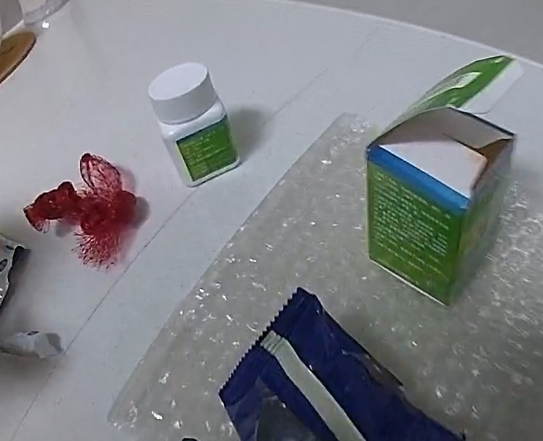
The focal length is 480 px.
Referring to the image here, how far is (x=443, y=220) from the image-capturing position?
0.553 feet

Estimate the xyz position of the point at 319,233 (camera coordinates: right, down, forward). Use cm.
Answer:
(2.5, 0.7, 25.2)

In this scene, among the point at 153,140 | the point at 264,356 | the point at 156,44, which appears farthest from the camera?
the point at 156,44

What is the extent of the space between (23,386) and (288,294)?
0.549 feet

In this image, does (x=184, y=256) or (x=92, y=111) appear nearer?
(x=184, y=256)

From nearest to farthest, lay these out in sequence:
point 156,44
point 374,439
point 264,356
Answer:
1. point 374,439
2. point 264,356
3. point 156,44

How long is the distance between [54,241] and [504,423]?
294 millimetres

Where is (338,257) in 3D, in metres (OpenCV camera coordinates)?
(0.034, 0.019, 0.241)

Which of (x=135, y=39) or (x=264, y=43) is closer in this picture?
(x=264, y=43)

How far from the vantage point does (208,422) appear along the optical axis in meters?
0.21

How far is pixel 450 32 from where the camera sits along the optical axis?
14.40 inches

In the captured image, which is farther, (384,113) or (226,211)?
(384,113)

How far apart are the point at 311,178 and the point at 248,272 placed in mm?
68

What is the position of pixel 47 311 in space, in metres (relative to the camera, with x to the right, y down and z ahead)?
(-0.142, 0.048, 0.275)

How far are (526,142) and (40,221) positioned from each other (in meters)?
0.32

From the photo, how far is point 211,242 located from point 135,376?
0.281ft

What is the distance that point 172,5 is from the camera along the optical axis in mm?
515

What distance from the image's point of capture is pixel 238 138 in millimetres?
328

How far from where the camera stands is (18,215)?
342 mm

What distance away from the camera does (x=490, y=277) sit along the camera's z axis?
219mm

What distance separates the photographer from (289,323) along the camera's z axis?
0.18 m

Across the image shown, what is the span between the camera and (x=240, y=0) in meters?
0.48
